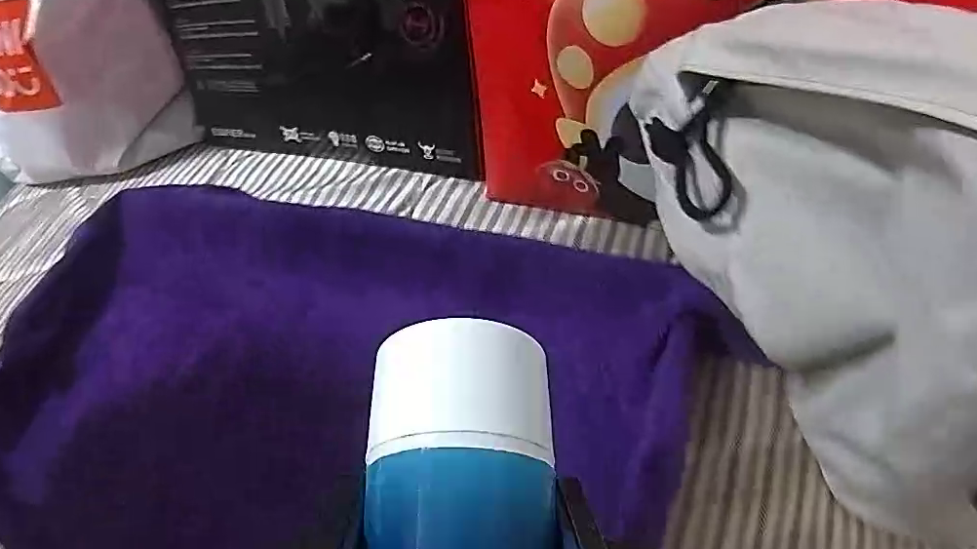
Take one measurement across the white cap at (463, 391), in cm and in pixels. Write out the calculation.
Actual span ≈ 3.2 cm
Edges: (373, 391), (548, 392)
Span in the image = √((548 - 373)² + (392 - 391)²) = 175 px
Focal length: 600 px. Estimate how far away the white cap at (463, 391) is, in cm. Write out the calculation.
Depth = focal length · actual span / span in the image = 600 · 3.2 / 175 = 11.0 cm
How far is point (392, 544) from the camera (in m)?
0.092
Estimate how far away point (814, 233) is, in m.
0.158
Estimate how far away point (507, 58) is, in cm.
25.1
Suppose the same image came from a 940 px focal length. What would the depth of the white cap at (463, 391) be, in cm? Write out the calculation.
Depth = focal length · actual span / span in the image = 940 · 3.2 / 175 = 17.2 cm
